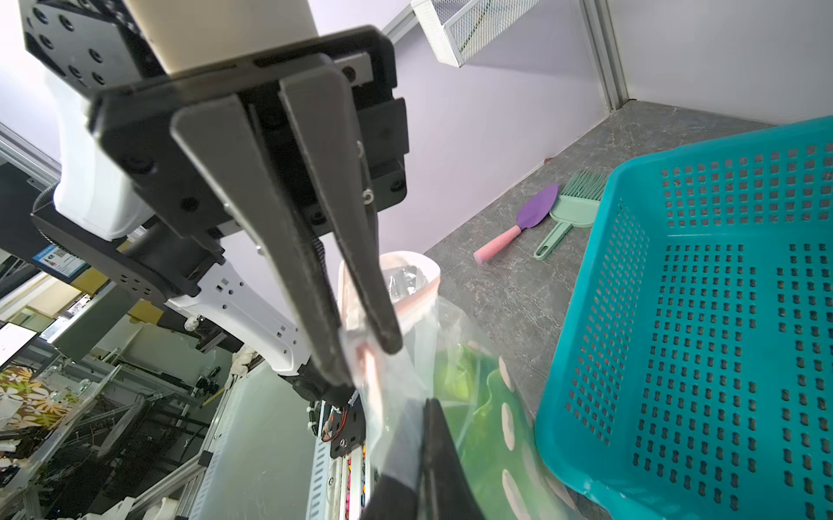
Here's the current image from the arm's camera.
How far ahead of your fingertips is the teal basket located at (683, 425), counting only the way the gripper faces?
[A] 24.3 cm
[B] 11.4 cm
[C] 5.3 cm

[B] 11.4 cm

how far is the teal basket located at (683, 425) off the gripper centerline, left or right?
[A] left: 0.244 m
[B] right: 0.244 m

[B] right: 0.244 m

